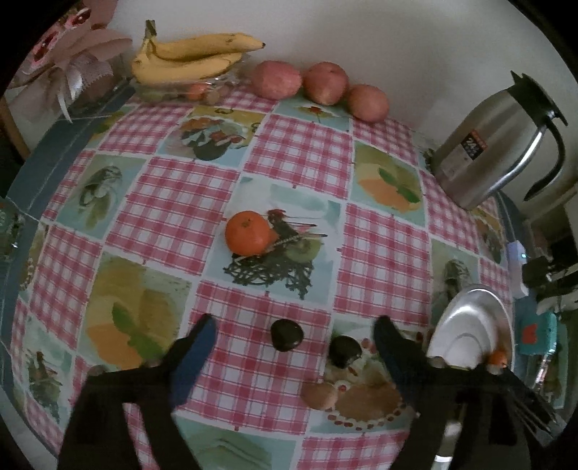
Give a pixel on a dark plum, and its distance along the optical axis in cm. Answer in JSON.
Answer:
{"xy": [286, 334], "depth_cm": 16.7}

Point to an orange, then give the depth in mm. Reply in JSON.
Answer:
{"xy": [249, 233], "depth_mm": 177}

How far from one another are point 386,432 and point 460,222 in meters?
0.315

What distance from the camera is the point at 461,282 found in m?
0.240

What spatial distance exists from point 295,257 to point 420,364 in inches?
6.03

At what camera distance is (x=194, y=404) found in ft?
0.479

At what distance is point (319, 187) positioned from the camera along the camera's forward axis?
242 mm

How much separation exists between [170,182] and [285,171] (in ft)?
0.437

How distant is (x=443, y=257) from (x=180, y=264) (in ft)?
1.017

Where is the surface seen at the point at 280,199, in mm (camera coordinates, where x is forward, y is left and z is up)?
(229, 13, 58)

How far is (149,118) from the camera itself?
0.238 m

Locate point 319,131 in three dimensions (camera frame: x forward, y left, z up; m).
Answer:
(0.276, -0.037, 0.172)

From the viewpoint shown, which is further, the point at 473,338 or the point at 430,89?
the point at 430,89

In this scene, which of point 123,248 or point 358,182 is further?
point 358,182

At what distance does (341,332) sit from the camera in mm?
193

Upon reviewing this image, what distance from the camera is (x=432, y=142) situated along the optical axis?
350mm

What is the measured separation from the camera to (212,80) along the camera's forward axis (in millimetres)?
223

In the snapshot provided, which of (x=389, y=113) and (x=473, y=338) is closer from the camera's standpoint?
(x=473, y=338)

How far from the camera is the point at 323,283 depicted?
0.676 feet
